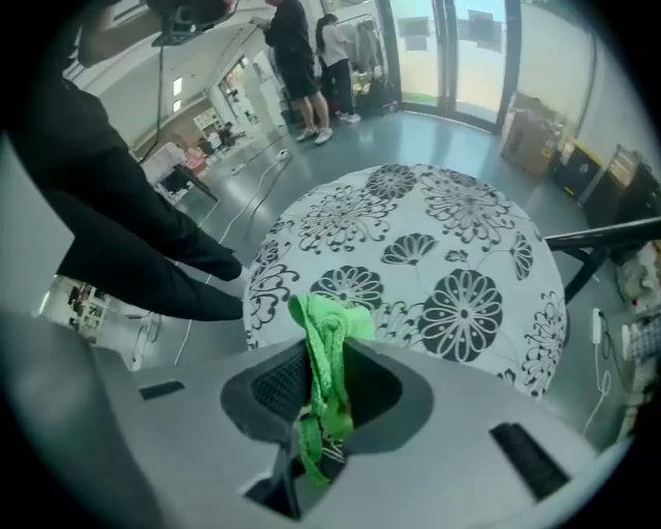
3D dist the whole seat located at (443,248) to the cloth located at (328,332) ... 158 mm
far object the spot at pixel (188,283) vs the cloth located at (328,332) ... the spot at pixel (188,283)
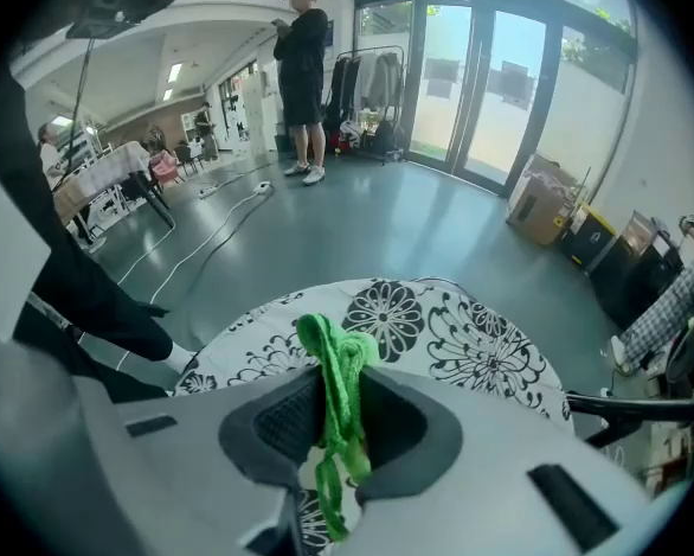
3D dist the spot at pixel (200,192) to the flowered seat located at (463,334) ... 2164 mm
far object the flowered seat located at (463,334) vs the green cloth located at (335,388) ... the flowered seat
